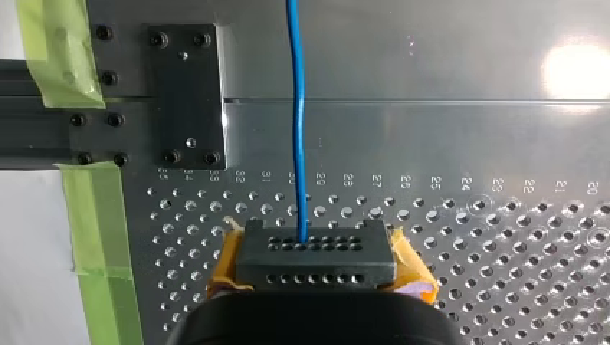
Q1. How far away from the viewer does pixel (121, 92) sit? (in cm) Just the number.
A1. 31.3

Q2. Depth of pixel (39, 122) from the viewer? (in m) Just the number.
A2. 0.338

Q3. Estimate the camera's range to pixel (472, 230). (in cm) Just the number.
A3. 30.6

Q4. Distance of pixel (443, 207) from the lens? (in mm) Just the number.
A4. 303

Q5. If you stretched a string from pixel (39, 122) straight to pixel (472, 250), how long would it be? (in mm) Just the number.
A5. 341

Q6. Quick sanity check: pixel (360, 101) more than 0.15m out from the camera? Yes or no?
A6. yes

